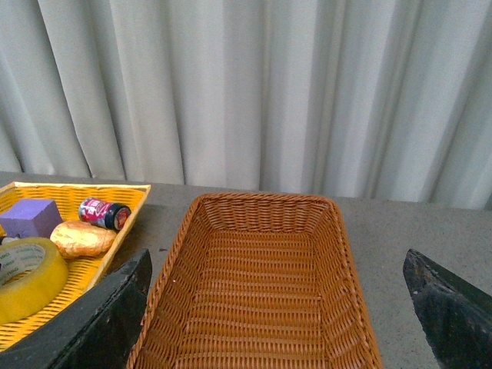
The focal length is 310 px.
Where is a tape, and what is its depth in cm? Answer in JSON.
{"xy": [28, 280], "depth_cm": 38.9}
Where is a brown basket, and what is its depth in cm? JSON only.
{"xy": [260, 198], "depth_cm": 52.2}
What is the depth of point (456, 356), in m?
0.08
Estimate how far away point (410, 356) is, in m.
0.35
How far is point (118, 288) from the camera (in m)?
0.08
